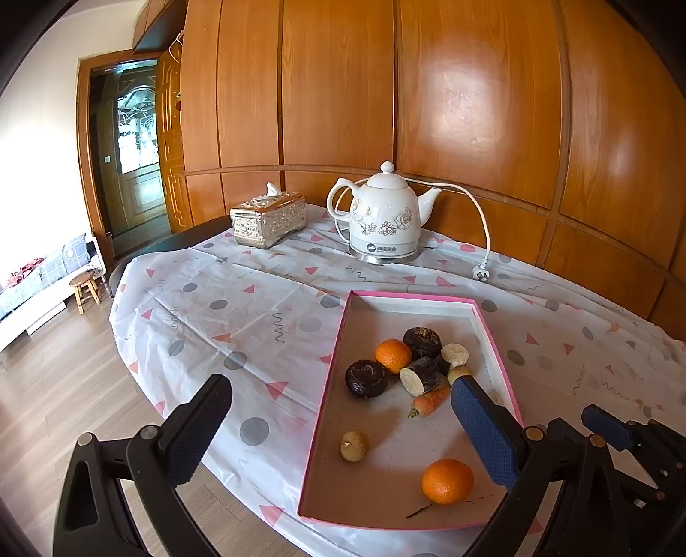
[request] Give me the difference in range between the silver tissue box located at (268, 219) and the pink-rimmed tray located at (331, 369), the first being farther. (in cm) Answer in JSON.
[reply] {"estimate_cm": 31.0}
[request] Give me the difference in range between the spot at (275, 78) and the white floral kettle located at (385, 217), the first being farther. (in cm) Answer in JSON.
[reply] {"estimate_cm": 11.8}
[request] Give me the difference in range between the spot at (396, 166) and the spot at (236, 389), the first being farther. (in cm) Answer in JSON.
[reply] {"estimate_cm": 30.7}
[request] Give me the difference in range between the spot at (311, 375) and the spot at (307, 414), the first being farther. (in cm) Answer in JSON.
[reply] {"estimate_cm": 4.4}
